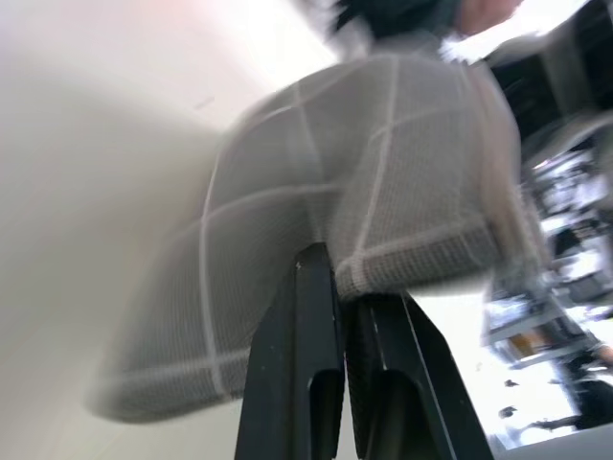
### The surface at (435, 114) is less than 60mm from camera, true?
no

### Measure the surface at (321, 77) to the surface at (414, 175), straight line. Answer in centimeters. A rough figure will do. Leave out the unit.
8

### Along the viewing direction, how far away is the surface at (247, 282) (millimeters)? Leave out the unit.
100

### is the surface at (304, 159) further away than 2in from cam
yes

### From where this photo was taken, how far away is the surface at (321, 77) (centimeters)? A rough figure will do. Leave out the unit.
14

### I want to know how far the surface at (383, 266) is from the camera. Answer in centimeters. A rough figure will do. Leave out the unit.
7

